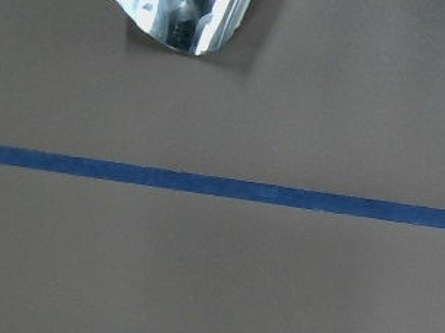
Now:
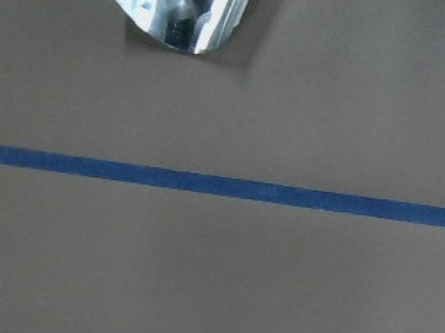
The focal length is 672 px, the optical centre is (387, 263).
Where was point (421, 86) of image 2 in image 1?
[421, 88]
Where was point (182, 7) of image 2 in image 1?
[183, 9]
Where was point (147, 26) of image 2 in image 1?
[148, 28]
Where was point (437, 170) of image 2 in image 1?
[436, 172]
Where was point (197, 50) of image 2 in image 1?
[198, 51]
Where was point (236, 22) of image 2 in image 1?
[237, 24]
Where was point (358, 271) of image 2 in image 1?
[358, 272]
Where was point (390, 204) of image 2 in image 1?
[390, 205]
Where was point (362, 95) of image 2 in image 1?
[363, 97]
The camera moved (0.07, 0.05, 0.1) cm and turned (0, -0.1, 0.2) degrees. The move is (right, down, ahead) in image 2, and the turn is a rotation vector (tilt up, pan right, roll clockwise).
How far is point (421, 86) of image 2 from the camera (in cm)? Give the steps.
Same point in image 1: (421, 88)
Lens distortion: small
Without the rotation = (421, 88) rotated by (0, 0.1, -0.2) degrees = (422, 88)
Shift in y = 88 - 86 = 2 px, too small to triangulate
Depth by eye ≈ 35.1 cm
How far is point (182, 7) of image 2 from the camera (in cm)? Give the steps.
Same point in image 1: (183, 9)
Lens distortion: small
Without the rotation = (183, 9) rotated by (0, 0.1, -0.2) degrees = (183, 10)
Shift in y = 10 - 7 = 3 px, too small to triangulate
Depth by eye ≈ 34.5 cm
